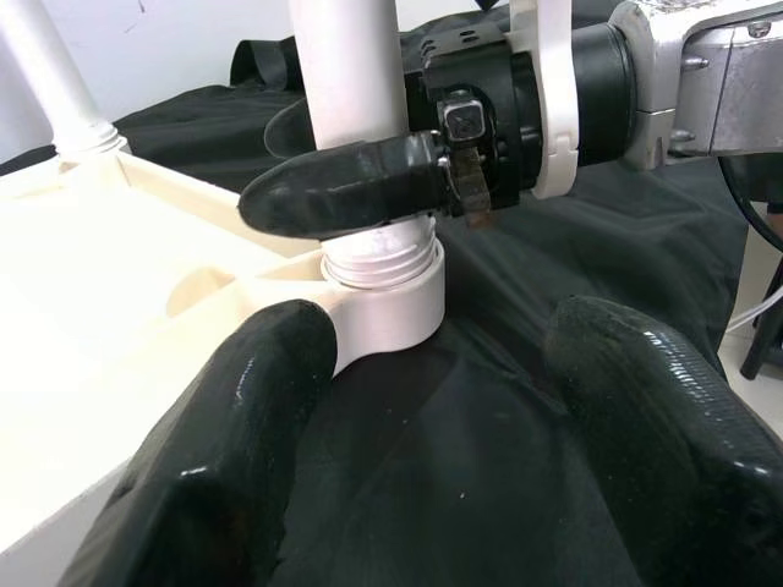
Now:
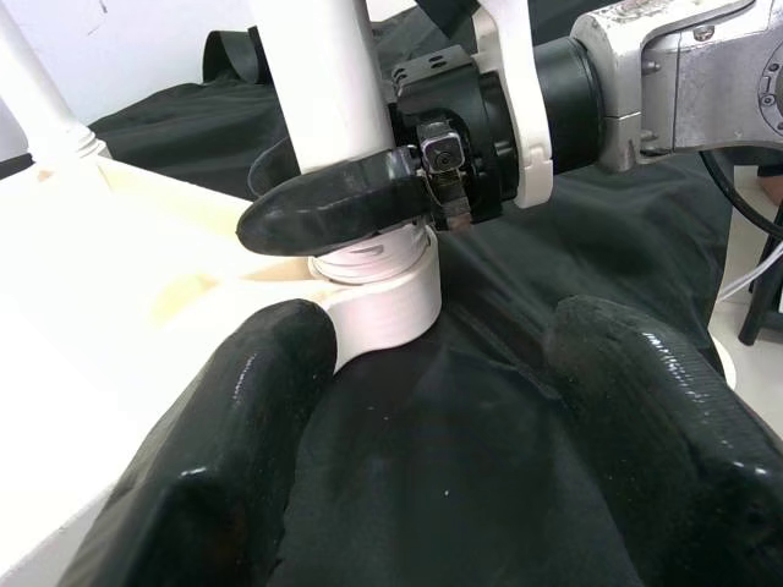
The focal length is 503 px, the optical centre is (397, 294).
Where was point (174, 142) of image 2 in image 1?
[197, 141]
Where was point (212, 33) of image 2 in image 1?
[242, 42]
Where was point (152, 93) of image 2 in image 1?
[180, 93]
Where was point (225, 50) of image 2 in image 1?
[254, 58]
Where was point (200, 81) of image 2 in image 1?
[227, 84]
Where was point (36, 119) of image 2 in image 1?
[64, 110]
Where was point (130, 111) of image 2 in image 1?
[156, 111]
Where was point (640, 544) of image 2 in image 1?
on the gripper
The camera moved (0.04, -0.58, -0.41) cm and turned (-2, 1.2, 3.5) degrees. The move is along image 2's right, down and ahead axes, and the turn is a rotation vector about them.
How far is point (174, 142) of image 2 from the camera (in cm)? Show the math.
Same point in image 1: (197, 141)
Lens distortion: small
With the camera's turn undone = (197, 141) rotated by (2, -1.2, -3.5) degrees = (173, 133)
Shift in y = 133 − 142 = -9 px, too small to triangulate
Depth ≈ 42.6 cm
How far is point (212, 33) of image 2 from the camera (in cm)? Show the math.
Same point in image 1: (242, 42)
Lens distortion: small
With the camera's turn undone = (242, 42) rotated by (2, -1.2, -3.5) degrees = (211, 28)
Shift in y = 28 − 33 = -5 px, too small to triangulate
Depth ≈ 57.5 cm
